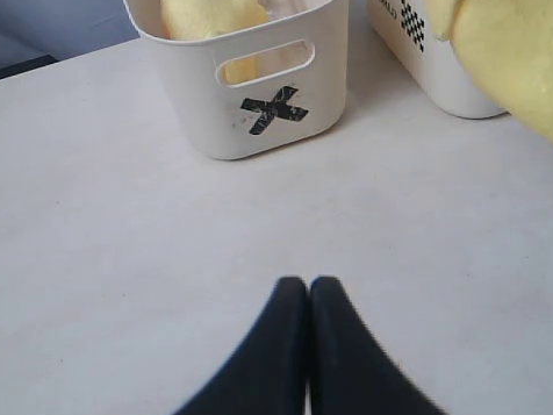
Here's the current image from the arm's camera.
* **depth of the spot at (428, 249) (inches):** 17.5
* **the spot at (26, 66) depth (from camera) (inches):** 37.2
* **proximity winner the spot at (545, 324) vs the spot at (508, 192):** spot at (545, 324)
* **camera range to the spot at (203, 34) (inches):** 18.7
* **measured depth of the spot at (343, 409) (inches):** 2.9
